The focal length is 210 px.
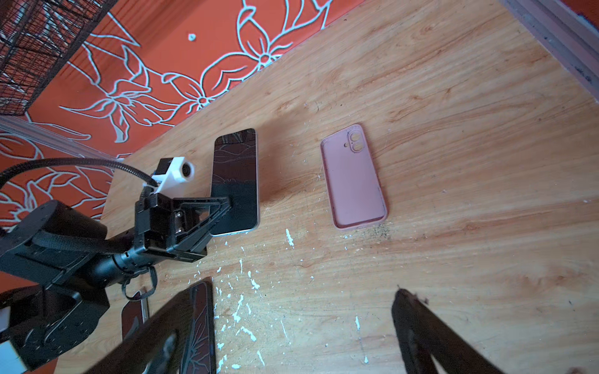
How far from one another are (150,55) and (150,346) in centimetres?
64.7

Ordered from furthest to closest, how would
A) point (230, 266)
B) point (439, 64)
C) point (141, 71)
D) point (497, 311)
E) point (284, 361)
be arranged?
point (141, 71) > point (230, 266) > point (439, 64) > point (284, 361) > point (497, 311)

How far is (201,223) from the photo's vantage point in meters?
0.261

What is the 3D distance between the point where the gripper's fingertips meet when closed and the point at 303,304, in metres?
0.226

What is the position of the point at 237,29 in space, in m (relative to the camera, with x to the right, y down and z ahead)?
(-0.128, -0.331, 0.489)

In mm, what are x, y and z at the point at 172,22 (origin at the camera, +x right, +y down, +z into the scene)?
(-267, -329, 466)

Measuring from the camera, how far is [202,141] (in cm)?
56.6

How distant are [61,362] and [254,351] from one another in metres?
0.625

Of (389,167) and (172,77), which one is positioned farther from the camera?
(172,77)

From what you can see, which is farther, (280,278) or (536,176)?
(280,278)

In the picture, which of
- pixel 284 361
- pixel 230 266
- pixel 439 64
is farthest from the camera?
pixel 230 266

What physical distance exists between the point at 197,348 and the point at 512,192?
47.1cm

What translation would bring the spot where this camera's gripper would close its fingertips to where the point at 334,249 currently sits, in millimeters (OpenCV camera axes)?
(60, 40, 201)

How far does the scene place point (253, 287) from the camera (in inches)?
13.27

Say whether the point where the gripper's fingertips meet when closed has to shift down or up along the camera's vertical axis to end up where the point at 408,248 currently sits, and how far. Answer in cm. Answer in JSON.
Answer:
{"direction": "down", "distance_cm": 2.5}

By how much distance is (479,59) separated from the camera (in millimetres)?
285

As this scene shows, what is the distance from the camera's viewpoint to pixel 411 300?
0.271 feet

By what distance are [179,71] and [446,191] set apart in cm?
64.5

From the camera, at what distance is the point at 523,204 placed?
216 mm

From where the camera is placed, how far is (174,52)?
0.519 metres

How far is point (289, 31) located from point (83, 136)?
76.7 centimetres

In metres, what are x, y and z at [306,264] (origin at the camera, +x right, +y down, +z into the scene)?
(0.021, 0.114, 0.308)

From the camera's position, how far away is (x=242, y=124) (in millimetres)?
501

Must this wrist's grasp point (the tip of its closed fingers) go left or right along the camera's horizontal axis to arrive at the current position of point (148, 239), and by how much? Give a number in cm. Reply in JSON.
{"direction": "left", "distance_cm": 16.4}

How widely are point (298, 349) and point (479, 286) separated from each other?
0.721 feet

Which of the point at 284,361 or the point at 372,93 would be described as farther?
the point at 372,93

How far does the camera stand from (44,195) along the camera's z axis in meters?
0.660
